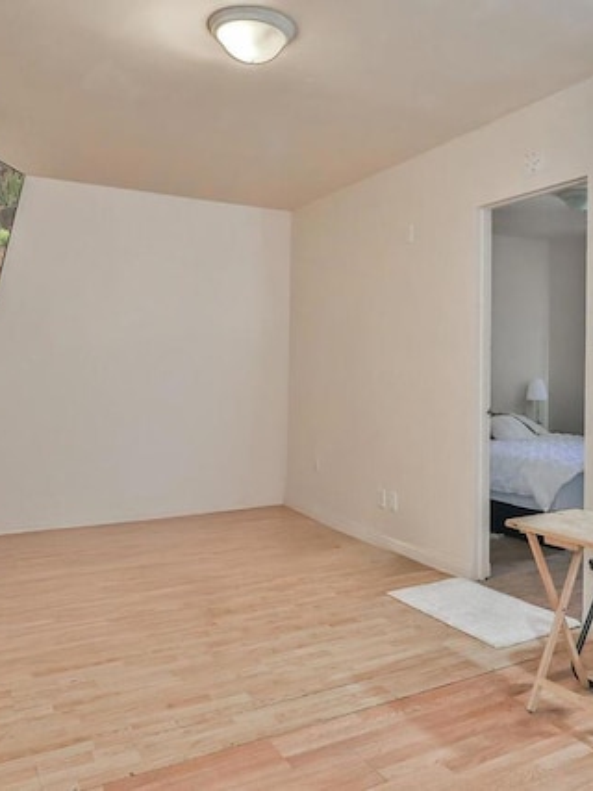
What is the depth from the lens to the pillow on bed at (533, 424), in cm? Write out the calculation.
Edge pixels: (512, 415), (549, 434)
Physical span across the line of sight ≈ 35.8 cm
Span in pixels = √((549 - 512)² + (434 - 415)²) = 42 px
Focal length ≈ 680 px
Distance = focal length × physical span / span in pixels = 680 × 35.8 / 42 = 579.6 cm
